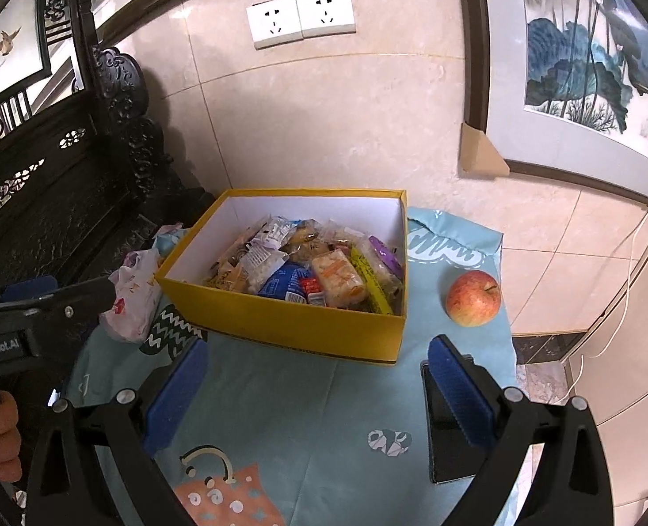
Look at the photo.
distance between the whole apple located at <473, 297> and the phone located at <444, 424>: 159 millimeters
the phone located at <444, 424> z-depth: 252 millimeters
estimated depth of the whole apple located at <473, 297>: 303 millimeters
depth of the point at <390, 339>: 273 millimeters
closer to viewer the point at <259, 39> vs the point at <536, 271>: the point at <259, 39>
distance camera to the point at <197, 161>: 530 millimeters
extra depth of the point at <278, 201> over the point at <242, 367>: 112 millimeters
the point at <259, 39>–the point at <197, 161> distance: 303 millimeters
